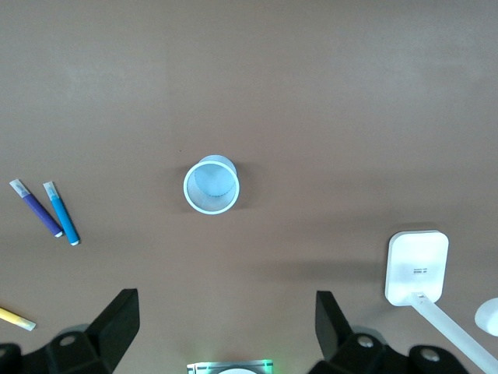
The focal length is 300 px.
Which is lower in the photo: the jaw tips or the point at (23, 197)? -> The jaw tips.
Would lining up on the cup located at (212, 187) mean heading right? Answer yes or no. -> No.
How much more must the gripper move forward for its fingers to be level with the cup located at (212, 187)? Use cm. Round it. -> Around 43 centimeters.
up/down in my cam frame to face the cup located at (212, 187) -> Up.
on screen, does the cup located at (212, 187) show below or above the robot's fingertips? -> Above.
